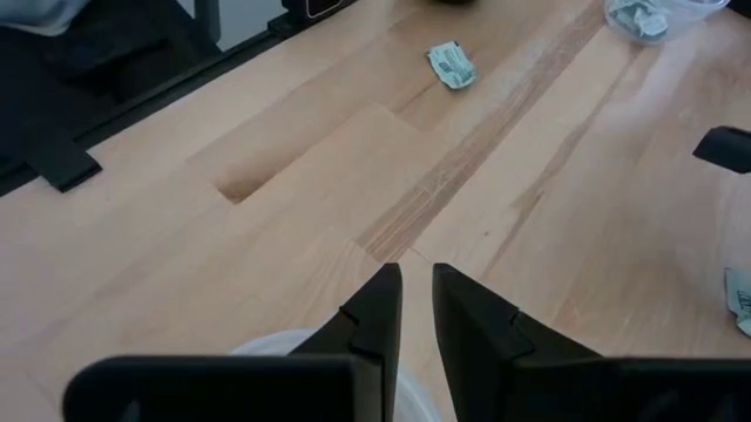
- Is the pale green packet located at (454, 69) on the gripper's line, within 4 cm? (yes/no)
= No
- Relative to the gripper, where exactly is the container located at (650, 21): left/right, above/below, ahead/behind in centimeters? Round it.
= right by 26, up by 10 and forward by 33
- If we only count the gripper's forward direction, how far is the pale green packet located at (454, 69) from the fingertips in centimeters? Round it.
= 24
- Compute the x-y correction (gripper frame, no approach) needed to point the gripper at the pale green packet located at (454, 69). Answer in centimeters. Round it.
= right by 5 and up by 6
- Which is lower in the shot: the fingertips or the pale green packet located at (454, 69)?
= The fingertips
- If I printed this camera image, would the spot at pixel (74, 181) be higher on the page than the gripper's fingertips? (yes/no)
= Yes
